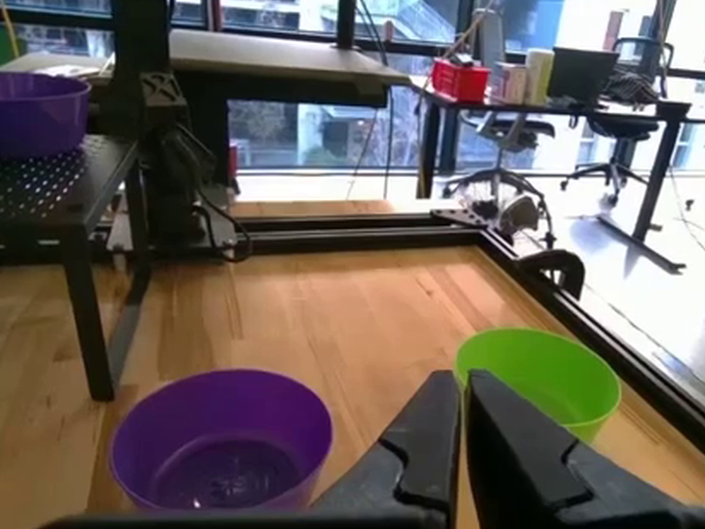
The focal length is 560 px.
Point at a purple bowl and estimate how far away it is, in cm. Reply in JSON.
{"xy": [221, 442], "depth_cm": 35.9}
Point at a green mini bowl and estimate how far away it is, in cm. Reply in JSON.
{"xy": [548, 367], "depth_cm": 44.4}
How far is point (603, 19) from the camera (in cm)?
376.4
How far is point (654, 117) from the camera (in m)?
2.743
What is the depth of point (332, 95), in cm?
106.9
